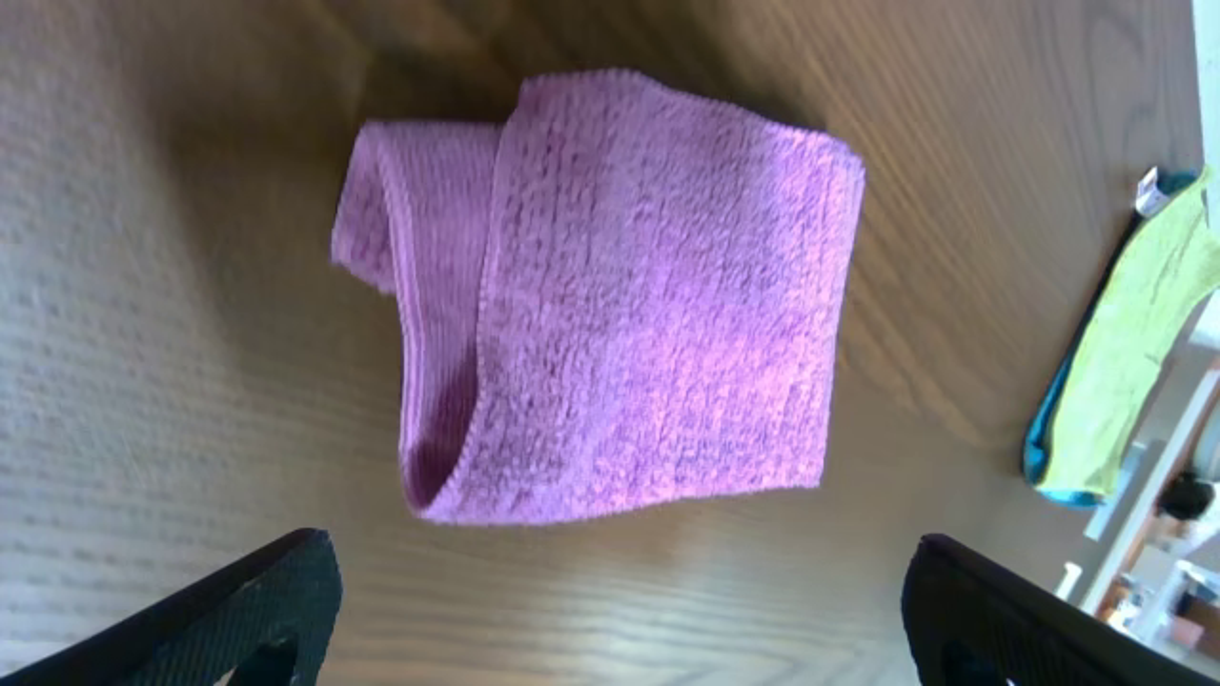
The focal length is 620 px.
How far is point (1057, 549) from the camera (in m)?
0.750
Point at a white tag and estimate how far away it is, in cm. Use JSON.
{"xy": [1150, 199], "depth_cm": 50.5}
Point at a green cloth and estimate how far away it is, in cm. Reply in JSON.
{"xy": [1167, 269], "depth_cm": 58.7}
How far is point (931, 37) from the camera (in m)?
0.269
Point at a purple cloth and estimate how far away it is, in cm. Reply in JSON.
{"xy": [603, 241], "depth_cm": 15.0}
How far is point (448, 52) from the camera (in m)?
0.155
